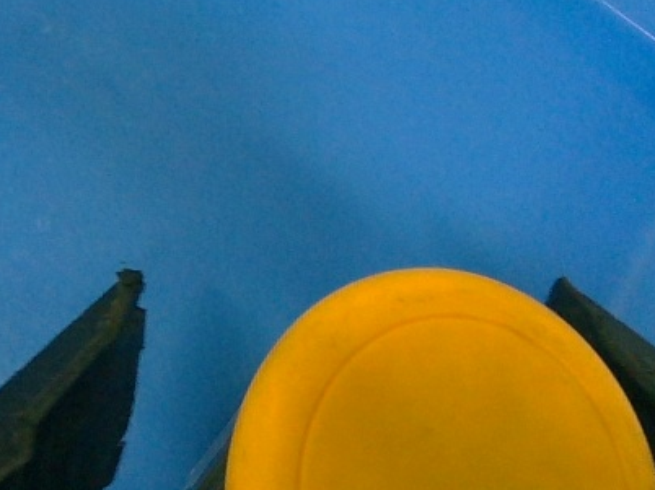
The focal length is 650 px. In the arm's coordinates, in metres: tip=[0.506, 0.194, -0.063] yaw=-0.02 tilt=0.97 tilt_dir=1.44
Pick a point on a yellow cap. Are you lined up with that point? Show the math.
Yellow cap: at (452, 404)
Where the gripper would land, going straight down: (339, 305)
Error right in the picture ≈ 0.004 m
Error up in the picture ≈ -0.016 m
Picture right, in the arm's axes = (cos(yaw), sin(yaw)) = (cos(-0.02), sin(-0.02)) = (1.000, -0.020)
Picture up, in the arm's axes = (-sin(yaw), cos(yaw)) = (0.020, 1.000)
Move = error right · picture right + error up · picture up = 0.004 · (1.000, -0.020) + (-0.016) · (0.020, 1.000) = (0.004, -0.016) m
New position = tip + move = (0.506, 0.194) + (0.004, -0.016) = (0.510, 0.178) m
Distance to move = √(0.004² + (-0.016)²) = 0.016 m
Lined up (within 0.02 m)? 0.016 < 0.02, so yes
